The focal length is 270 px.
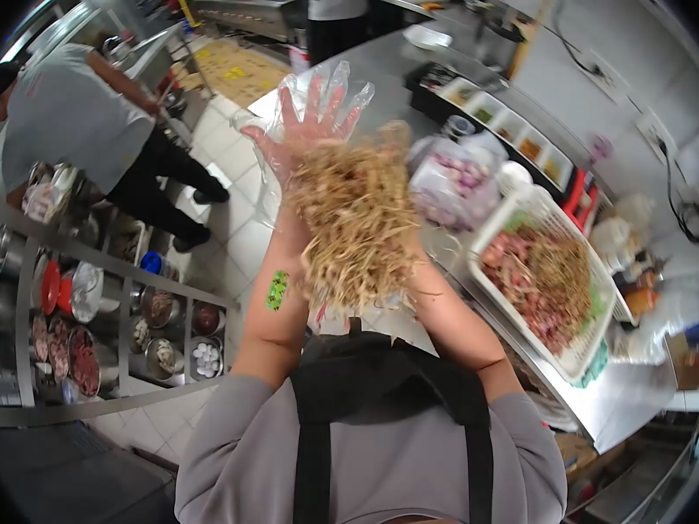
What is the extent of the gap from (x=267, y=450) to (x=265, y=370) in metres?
0.12

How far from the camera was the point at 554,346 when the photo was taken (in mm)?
396

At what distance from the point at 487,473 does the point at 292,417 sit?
0.18 metres

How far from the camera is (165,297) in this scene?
0.80 m

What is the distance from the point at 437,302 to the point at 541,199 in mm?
364

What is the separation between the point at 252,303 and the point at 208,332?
96.4 centimetres

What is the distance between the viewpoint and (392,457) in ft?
0.59

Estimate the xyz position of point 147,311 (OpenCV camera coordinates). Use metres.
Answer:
(-0.718, 0.171, 0.740)

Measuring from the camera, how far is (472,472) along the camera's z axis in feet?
0.50

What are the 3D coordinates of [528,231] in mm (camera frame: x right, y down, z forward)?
(371, -66, 463)

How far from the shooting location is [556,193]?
456mm

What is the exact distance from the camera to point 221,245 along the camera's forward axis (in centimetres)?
140.2

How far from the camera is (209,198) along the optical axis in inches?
55.70

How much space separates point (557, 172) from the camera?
49.8cm

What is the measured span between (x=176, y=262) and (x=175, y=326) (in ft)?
2.32

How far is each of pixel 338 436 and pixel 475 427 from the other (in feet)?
0.43

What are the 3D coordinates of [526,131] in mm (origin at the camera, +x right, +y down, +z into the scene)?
(444, -331, 507)

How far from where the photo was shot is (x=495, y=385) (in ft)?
0.91
